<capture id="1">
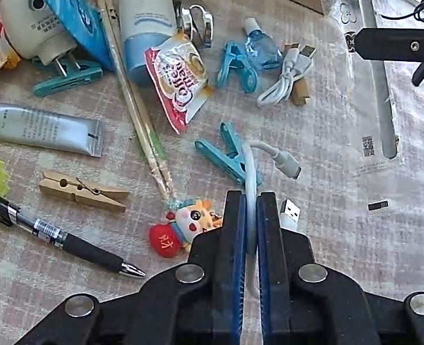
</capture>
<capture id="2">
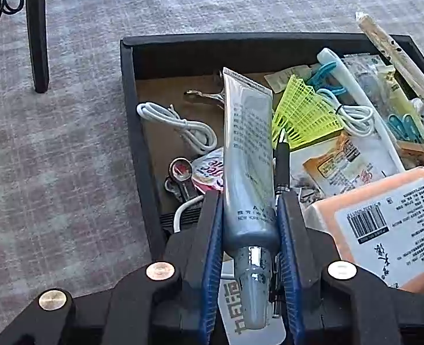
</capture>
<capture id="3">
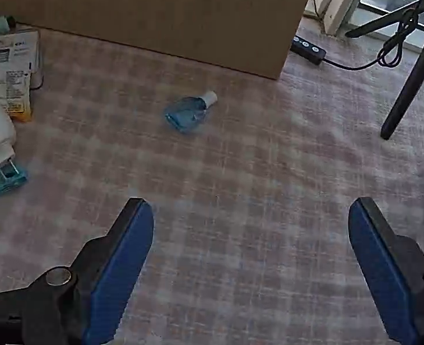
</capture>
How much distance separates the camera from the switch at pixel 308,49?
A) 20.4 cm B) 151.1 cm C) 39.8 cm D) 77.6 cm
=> C)
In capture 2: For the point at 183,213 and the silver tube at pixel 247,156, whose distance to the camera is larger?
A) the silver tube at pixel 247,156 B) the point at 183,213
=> B)
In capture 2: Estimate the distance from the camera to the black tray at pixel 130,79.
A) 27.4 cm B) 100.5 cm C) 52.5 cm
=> A)
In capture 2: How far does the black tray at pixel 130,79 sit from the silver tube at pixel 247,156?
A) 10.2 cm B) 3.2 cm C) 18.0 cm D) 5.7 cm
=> C)
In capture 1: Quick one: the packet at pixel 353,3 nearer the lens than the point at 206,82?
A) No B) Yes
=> B)
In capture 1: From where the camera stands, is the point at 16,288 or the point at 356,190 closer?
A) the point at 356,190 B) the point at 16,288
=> B)
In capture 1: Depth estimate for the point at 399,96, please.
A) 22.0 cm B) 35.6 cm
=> B)
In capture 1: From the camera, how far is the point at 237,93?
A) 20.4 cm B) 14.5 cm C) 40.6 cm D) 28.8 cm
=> D)
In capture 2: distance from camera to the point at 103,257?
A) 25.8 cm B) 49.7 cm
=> A)
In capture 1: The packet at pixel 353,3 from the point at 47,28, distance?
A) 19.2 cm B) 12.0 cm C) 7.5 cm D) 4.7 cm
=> A)
